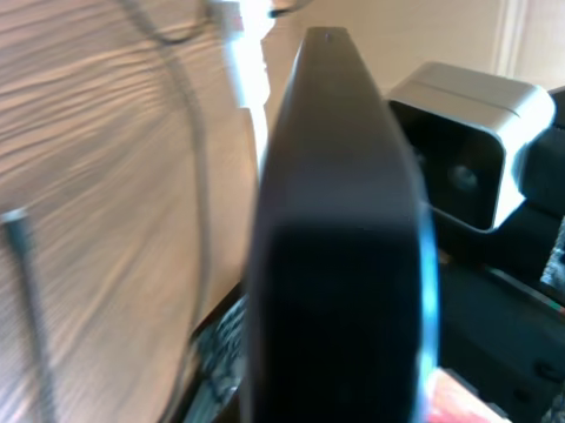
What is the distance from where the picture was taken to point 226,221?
1.815 ft

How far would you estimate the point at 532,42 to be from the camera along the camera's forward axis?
72.0cm

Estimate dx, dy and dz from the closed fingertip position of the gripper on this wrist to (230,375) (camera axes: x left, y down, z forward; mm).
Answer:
(72, 185, 416)

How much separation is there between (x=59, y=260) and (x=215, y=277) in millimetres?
255

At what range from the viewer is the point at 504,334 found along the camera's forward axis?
5.10 inches

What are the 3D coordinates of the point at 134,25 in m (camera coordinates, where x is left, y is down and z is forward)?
(0.136, -0.173, 0.357)

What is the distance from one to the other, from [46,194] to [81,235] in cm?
4.5

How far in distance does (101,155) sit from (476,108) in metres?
0.30

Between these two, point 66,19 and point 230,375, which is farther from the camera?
point 230,375

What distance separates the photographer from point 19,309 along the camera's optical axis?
26.1 centimetres

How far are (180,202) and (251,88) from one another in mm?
226

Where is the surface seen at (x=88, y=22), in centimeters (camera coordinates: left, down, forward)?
(15.3, -15.0, 30.7)

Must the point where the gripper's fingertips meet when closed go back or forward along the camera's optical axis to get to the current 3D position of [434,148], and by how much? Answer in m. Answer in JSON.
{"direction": "forward", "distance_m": 0.024}

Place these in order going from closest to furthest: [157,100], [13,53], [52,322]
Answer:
[13,53], [52,322], [157,100]

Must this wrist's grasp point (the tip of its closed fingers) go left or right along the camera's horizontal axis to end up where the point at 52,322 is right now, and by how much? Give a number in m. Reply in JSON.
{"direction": "left", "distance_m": 0.171}

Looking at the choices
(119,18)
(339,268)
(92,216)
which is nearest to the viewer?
(339,268)

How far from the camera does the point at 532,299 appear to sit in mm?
129

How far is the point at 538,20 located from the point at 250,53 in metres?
0.57

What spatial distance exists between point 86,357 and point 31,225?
0.399ft

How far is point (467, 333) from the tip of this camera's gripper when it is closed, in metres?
0.08

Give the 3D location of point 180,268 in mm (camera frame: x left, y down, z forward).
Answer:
(117, 66, 444)

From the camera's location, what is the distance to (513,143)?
0.339 feet

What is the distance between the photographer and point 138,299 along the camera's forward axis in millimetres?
375

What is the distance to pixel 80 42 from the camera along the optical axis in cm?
30.1

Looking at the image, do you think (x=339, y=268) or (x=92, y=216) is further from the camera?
(x=92, y=216)

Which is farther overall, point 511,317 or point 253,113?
point 253,113

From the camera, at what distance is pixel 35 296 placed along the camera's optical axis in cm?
27.2
